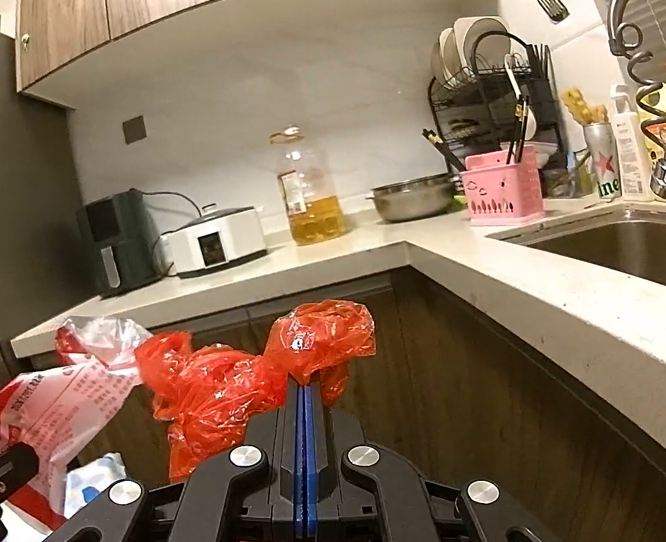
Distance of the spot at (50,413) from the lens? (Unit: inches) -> 5.3 inches
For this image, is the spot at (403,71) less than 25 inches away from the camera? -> no
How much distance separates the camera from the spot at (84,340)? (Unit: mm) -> 185 millimetres
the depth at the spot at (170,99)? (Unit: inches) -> 45.9 inches
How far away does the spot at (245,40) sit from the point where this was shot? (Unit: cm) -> 112.8 centimetres
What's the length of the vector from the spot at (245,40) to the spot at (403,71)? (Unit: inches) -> 21.9 inches
